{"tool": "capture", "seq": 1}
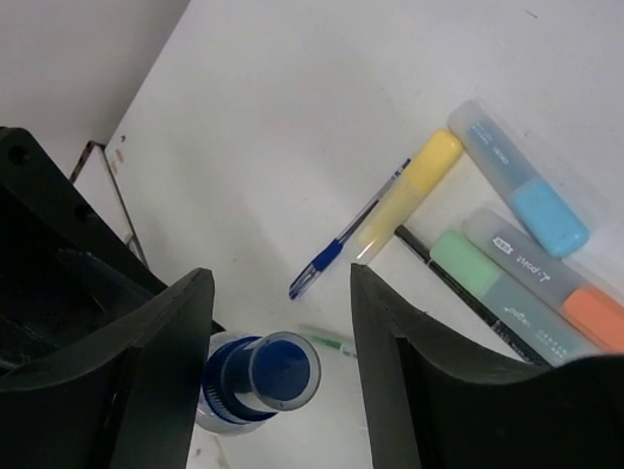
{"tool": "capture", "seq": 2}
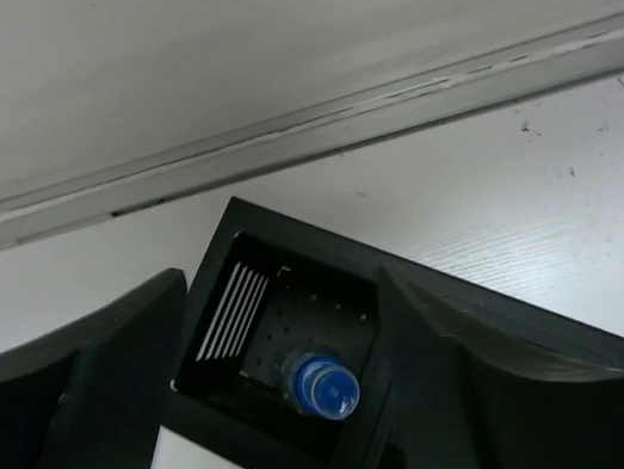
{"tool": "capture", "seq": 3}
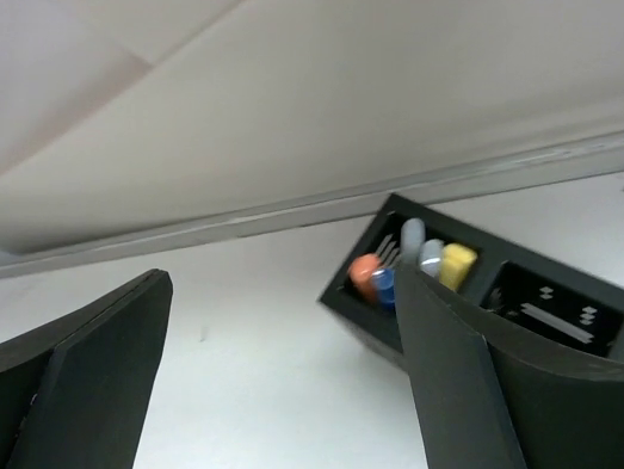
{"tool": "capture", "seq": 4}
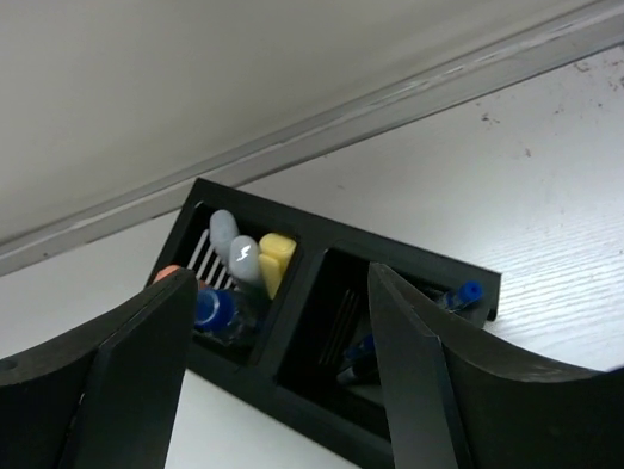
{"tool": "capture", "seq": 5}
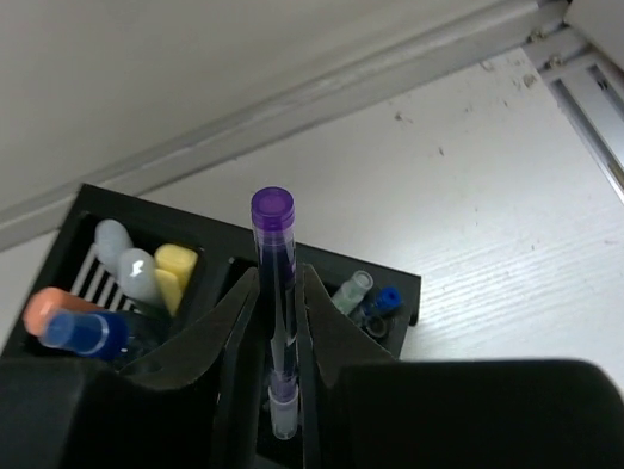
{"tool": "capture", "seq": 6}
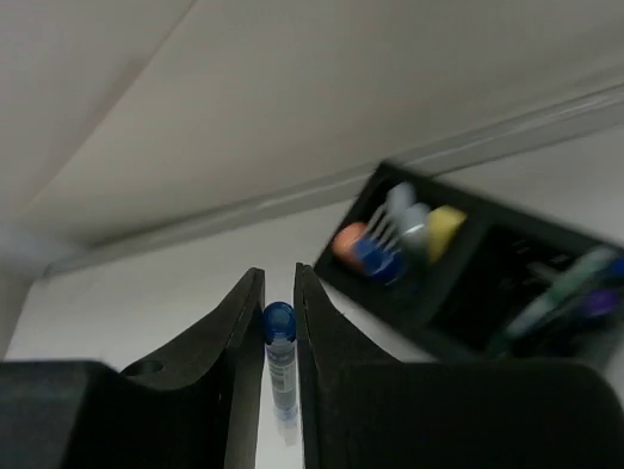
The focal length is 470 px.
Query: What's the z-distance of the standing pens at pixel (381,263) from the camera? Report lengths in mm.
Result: 317 millimeters
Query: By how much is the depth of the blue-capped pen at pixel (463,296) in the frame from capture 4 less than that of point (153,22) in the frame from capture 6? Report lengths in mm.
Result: 165 millimeters
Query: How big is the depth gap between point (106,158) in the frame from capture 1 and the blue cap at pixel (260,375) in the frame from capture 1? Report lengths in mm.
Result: 556 millimeters
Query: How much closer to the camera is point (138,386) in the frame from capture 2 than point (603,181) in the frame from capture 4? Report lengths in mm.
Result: 233 millimeters
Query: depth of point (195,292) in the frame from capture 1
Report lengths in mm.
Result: 120 millimeters
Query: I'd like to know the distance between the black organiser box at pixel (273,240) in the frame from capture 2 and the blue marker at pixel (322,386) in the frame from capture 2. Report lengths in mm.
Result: 67 millimeters
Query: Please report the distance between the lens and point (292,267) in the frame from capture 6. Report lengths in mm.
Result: 539 millimeters
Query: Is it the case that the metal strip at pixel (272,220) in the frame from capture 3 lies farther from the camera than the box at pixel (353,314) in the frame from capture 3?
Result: Yes
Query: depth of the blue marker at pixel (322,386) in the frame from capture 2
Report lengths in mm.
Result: 183 millimeters
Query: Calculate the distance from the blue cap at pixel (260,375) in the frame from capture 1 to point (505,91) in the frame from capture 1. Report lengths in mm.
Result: 276 millimeters
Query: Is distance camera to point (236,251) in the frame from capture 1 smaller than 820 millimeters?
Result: Yes
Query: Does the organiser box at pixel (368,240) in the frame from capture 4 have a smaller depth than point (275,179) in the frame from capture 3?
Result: Yes
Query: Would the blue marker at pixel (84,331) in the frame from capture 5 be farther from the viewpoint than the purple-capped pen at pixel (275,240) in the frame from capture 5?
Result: Yes
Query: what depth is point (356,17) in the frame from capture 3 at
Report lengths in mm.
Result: 348 millimeters
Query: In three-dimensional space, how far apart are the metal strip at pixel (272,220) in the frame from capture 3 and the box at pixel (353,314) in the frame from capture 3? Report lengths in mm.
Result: 270 millimeters
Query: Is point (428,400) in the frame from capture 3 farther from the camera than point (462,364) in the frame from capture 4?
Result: Yes
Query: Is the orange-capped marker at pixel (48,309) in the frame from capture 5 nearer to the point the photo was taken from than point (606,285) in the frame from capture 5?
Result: Yes
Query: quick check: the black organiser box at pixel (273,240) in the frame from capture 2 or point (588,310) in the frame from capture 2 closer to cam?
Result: The black organiser box at pixel (273,240) in the frame from capture 2
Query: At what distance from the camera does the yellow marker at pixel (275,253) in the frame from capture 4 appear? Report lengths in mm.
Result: 261 millimeters
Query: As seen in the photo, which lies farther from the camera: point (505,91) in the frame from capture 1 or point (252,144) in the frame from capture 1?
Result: Point (252,144) in the frame from capture 1
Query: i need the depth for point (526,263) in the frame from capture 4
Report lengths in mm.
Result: 339 millimeters
